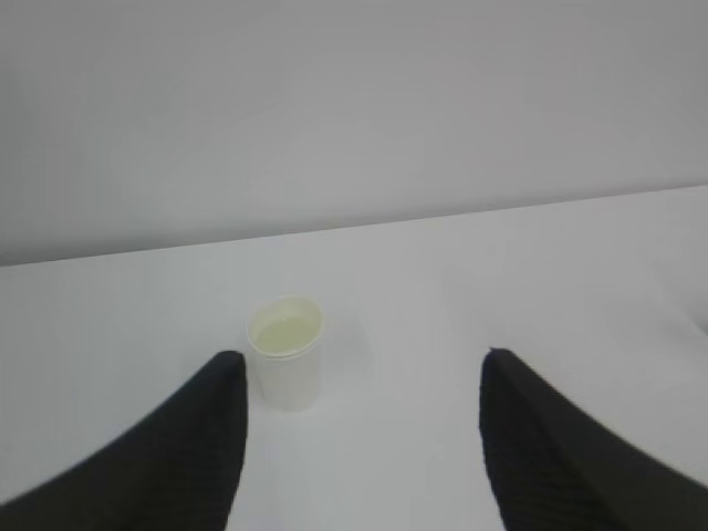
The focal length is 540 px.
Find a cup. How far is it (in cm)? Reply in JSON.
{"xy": [283, 331], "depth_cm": 45.6}
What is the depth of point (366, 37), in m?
0.594
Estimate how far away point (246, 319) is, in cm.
57.5
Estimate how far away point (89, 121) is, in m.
0.600
